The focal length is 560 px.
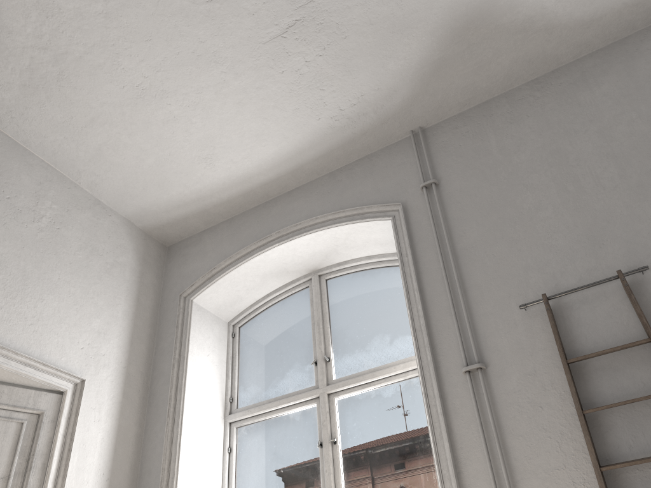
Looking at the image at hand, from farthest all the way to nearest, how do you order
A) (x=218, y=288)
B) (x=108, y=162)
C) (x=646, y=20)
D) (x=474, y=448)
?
(x=218, y=288), (x=108, y=162), (x=646, y=20), (x=474, y=448)

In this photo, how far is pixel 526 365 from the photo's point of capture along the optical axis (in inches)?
116

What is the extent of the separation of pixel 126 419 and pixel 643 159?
3.75 metres

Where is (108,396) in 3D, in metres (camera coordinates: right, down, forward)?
(-1.52, 1.03, 3.96)

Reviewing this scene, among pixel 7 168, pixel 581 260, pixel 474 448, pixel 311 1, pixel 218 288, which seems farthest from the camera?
pixel 218 288

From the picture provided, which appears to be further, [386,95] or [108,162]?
[108,162]

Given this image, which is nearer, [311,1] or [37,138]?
[311,1]

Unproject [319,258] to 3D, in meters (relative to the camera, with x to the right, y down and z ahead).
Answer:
(-0.05, 0.08, 4.55)

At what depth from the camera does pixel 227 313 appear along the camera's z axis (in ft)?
15.9

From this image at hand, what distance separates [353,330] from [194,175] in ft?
5.69

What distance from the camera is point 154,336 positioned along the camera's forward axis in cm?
458

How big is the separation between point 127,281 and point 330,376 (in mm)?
1810

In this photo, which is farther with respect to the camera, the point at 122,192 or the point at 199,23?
the point at 122,192

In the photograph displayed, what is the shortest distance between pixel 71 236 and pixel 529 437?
3365 millimetres

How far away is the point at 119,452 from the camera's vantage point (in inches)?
152

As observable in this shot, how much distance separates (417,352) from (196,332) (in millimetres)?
1958

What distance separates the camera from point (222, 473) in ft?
13.6

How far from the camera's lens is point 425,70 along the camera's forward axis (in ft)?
12.4

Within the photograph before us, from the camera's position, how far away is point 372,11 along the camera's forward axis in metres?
3.43

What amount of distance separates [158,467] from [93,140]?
2.36 metres

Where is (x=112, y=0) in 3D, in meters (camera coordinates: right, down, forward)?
(-1.23, -1.44, 3.26)

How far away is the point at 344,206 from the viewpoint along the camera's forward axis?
4.23m

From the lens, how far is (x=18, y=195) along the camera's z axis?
12.8ft
